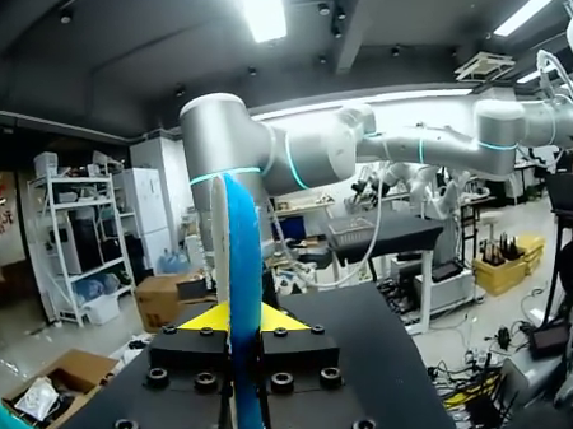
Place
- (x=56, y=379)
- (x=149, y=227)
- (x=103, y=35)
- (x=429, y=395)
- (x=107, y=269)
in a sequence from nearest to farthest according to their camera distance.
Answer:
(x=429, y=395) < (x=56, y=379) < (x=103, y=35) < (x=107, y=269) < (x=149, y=227)

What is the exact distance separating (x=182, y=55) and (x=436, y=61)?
4.705 m

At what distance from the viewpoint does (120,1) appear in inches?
69.08

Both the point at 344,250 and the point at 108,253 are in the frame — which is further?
the point at 108,253

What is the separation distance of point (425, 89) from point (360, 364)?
5426 mm

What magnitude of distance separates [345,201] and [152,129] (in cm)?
402.2

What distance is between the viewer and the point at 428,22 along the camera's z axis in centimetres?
306.5

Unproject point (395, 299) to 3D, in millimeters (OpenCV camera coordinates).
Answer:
(913, 695, 2017)

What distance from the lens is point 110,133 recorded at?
3888 millimetres

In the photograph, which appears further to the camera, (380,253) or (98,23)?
(98,23)

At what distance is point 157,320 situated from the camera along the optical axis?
1.783 metres

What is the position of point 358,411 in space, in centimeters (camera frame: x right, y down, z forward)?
(2.1, 5.2, 5.5)

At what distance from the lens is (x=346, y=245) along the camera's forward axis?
1487 millimetres

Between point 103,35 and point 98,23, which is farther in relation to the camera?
point 103,35

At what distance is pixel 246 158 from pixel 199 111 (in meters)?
0.089

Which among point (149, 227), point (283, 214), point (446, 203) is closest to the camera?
point (446, 203)

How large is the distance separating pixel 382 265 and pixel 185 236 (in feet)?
11.317

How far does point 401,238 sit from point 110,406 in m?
1.504

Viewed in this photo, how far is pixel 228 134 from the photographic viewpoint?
31.8cm

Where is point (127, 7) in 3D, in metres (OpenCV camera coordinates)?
(-1.621, -2.287, 1.888)

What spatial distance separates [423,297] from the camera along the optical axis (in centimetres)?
159.6

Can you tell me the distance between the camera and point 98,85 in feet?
10.486

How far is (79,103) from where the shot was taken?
288.7cm
